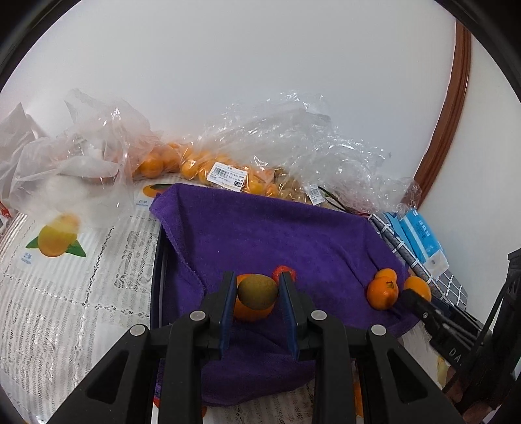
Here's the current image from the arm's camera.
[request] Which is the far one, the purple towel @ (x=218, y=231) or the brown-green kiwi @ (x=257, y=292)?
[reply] I think the purple towel.
